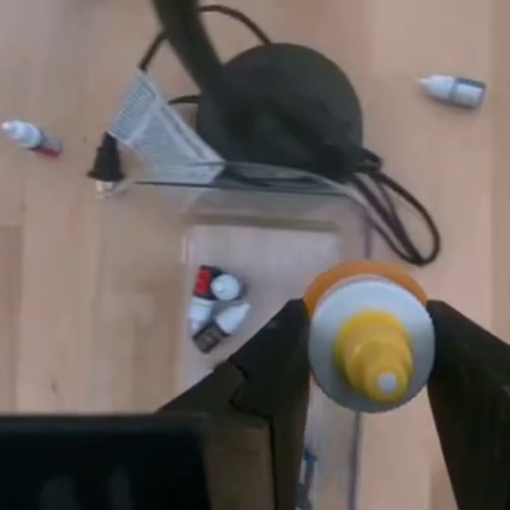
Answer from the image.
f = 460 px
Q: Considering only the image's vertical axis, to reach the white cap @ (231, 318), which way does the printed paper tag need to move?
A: down
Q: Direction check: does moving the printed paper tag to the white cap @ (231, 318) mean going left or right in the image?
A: right
